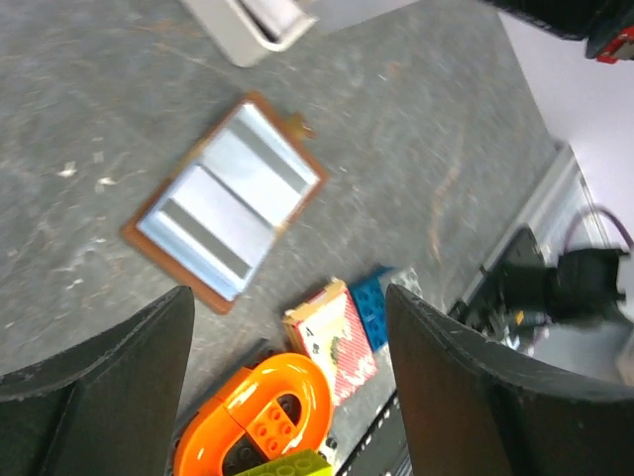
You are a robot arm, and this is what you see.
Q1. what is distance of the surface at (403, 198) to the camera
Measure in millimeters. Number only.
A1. 479

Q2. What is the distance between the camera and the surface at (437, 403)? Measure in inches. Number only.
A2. 4

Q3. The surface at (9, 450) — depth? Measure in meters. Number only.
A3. 0.05

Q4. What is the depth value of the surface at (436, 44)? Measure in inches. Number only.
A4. 21

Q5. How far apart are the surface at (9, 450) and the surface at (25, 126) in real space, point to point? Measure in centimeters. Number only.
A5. 28

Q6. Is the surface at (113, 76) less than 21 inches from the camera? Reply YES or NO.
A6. YES

